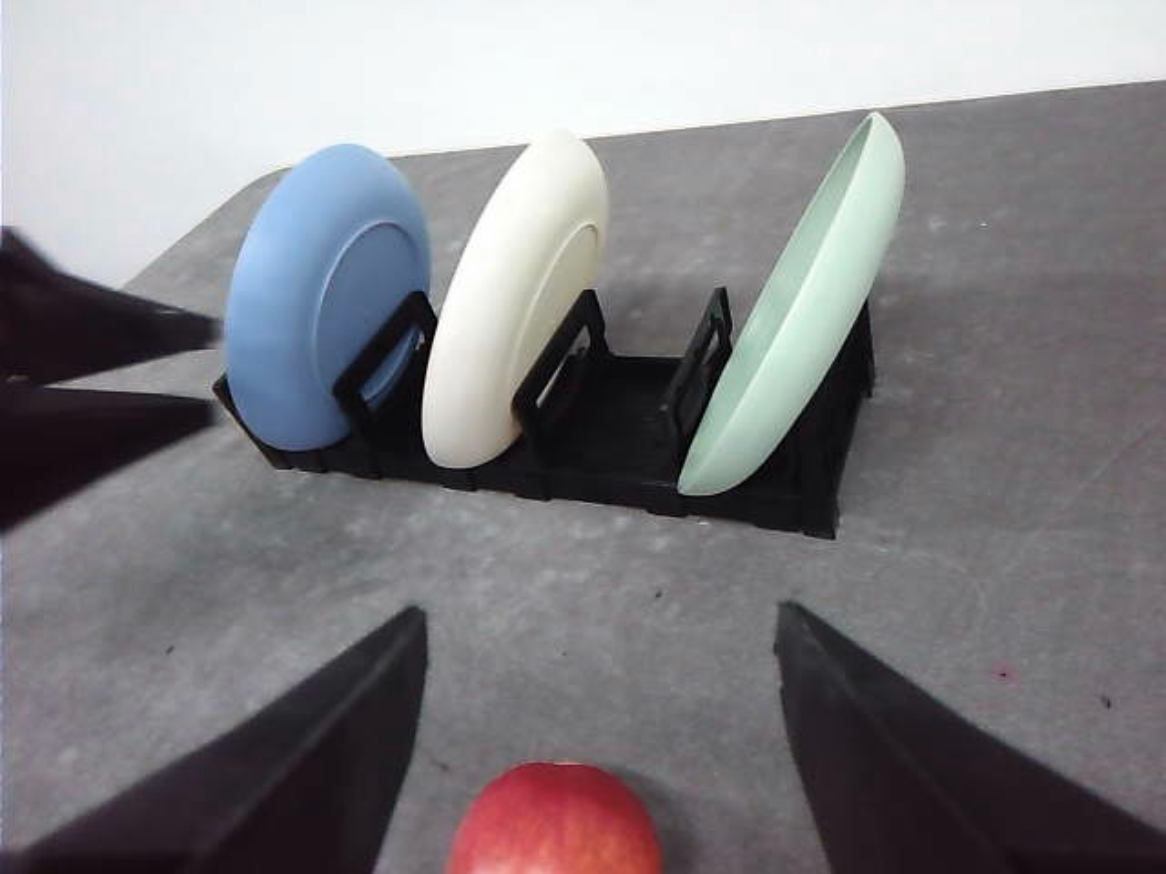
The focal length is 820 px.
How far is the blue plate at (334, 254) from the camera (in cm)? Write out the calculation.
True span ~ 18.1 cm
Edges: (245, 422), (392, 166)
Span in the image = sqrt((392 - 245)**2 + (422 - 166)**2) = 295 px
Distance from the camera = focal length * true span / span in the image = 820 * 18.1 / 295 = 50.3 cm
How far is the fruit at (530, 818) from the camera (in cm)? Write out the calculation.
True span ~ 6.8 cm
Edges: (463, 818), (649, 818)
Span in the image = 649 - 463 = 186 px
Distance from the camera = focal length * true span / span in the image = 820 * 6.8 / 186 = 30.0 cm
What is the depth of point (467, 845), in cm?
29.4
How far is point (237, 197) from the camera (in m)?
1.038
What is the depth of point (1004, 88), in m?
0.672
